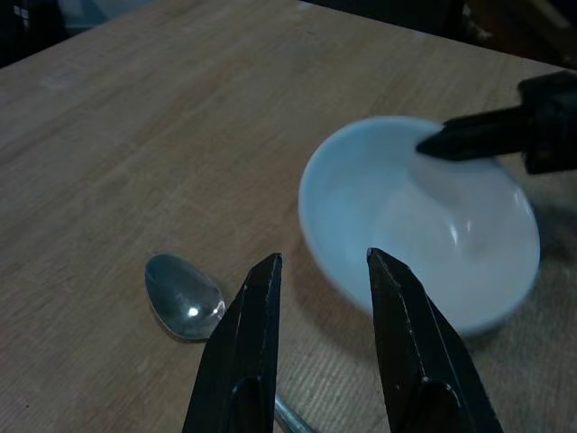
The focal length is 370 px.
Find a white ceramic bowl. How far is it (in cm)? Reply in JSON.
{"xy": [457, 221], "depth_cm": 25.9}
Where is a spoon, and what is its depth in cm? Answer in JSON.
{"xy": [187, 301], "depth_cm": 22.7}
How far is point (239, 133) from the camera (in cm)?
34.4
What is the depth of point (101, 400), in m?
0.193
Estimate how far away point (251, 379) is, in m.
0.067
